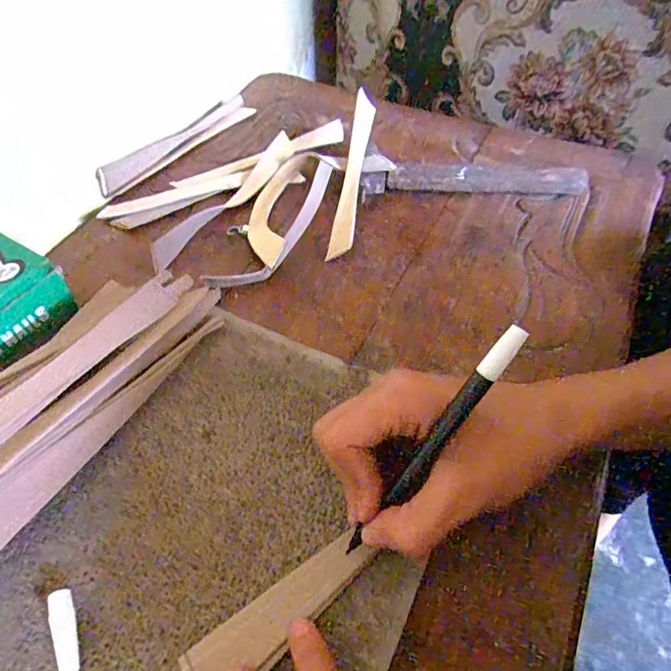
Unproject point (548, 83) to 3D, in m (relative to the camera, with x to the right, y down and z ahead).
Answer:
(0.217, -0.257, 0.523)

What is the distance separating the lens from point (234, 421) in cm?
30.2

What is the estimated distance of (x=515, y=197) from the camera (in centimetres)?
45.9

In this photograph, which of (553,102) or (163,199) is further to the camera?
(553,102)

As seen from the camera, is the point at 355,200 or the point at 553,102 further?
the point at 553,102

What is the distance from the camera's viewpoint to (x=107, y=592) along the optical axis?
23.8cm

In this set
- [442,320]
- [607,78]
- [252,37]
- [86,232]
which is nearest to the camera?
[442,320]

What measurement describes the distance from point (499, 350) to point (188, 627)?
0.197 meters

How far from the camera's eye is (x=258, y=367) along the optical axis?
0.325 metres

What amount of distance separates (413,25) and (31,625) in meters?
0.629

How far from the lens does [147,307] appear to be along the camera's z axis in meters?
0.315

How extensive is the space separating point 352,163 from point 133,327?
0.249 meters

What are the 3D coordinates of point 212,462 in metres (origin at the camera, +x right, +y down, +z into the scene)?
(-0.074, 0.076, 0.284)

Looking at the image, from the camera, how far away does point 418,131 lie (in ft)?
1.724

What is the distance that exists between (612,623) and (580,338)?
0.471 m

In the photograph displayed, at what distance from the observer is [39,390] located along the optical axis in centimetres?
26.6

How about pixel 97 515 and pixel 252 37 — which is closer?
pixel 97 515

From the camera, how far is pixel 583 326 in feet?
1.227

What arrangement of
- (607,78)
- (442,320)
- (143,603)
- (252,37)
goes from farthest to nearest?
(252,37)
(607,78)
(442,320)
(143,603)

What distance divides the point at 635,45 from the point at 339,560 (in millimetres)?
512

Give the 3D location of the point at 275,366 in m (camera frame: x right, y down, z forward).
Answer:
(-0.041, 0.022, 0.325)

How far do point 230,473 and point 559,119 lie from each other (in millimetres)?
499

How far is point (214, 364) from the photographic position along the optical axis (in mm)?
327
